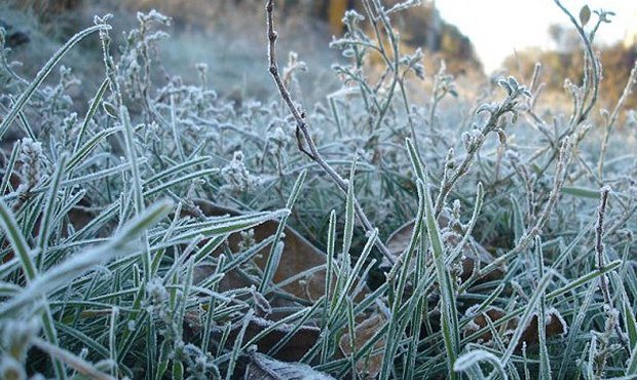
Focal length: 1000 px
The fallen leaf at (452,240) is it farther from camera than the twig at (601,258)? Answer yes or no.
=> Yes
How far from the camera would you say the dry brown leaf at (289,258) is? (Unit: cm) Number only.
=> 53.5
